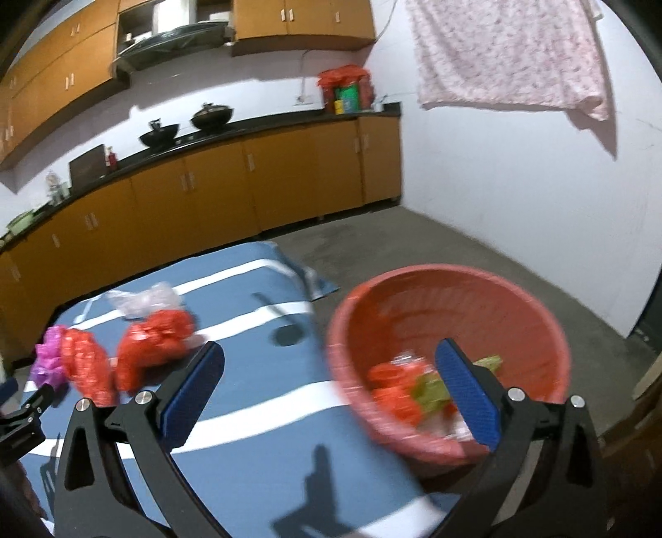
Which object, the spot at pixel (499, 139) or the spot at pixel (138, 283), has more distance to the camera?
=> The spot at pixel (499, 139).
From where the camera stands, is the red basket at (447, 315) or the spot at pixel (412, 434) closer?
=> The spot at pixel (412, 434).
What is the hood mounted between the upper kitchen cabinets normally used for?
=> It is normally used to draw away smoke, steam and smells from cooking.
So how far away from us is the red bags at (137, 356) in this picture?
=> 19.7 centimeters.
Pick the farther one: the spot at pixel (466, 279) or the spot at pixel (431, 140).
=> The spot at pixel (431, 140).
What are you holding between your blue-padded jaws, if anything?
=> I'm not holding anything between my blue-padded jaws.
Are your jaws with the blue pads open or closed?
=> Wide open.
